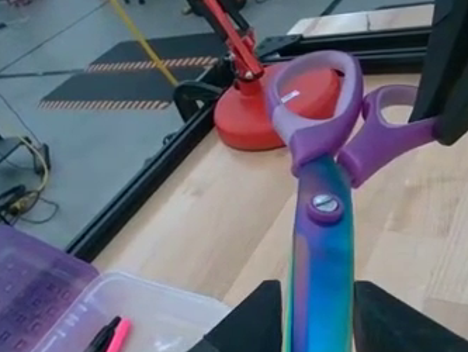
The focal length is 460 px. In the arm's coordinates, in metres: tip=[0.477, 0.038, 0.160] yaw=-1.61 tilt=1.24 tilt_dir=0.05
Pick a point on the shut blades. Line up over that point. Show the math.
Shut blades: at (318, 345)
Spot straight below the gripper: (319, 302)
Gap right in the picture: about 0.000 m
Gap up in the picture: about -0.018 m
Picture right, in the arm's axes = (cos(yaw), sin(yaw)) = (cos(-1.61), sin(-1.61)) = (-0.039, -0.999)
Picture up, in the arm's axes = (-sin(yaw), cos(yaw)) = (0.999, -0.039)
Move = gap right * picture right + gap up * picture up = 0.000 * (-0.039, -0.999) + (-0.018) * (0.999, -0.039) = (-0.018, 0.001) m
Goal = tip + move = (0.477, 0.038) + (-0.018, 0.001) = (0.459, 0.039) m
Length of the move = sqrt((-0.018)^2 + 0.001^2) = 0.018 m
Lined up to begin with (within 0.02 m)? 0.018 < 0.02, so yes
